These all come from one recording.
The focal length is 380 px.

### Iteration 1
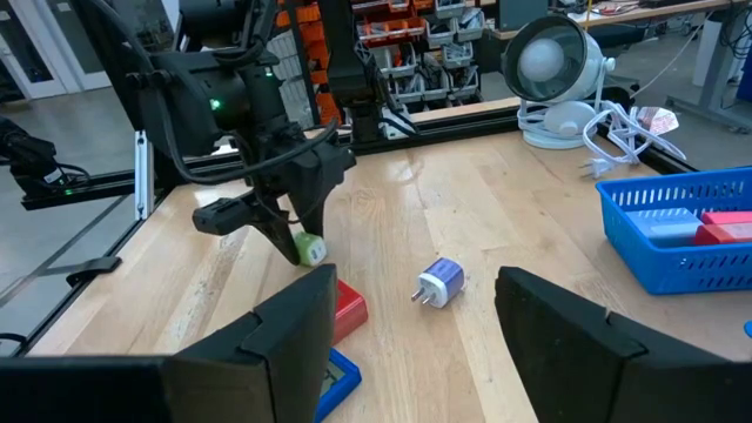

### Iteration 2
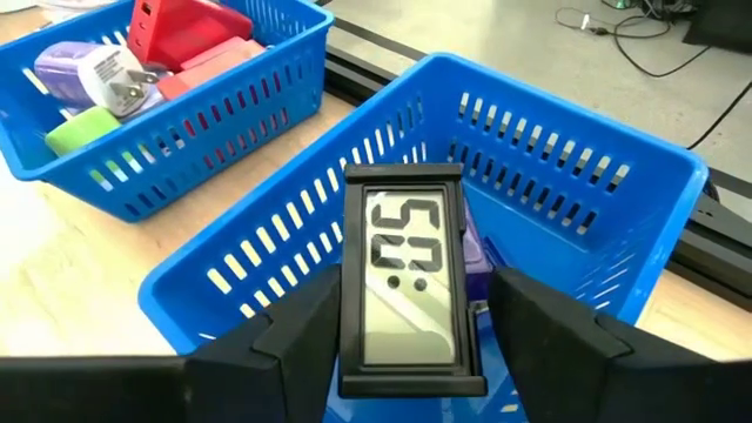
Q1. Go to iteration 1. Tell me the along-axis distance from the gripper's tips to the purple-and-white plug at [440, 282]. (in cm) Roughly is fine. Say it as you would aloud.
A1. Nineteen centimetres.

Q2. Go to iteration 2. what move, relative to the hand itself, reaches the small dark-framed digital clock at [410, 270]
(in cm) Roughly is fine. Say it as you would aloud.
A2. Left by zero centimetres / up by one centimetre / back by one centimetre.

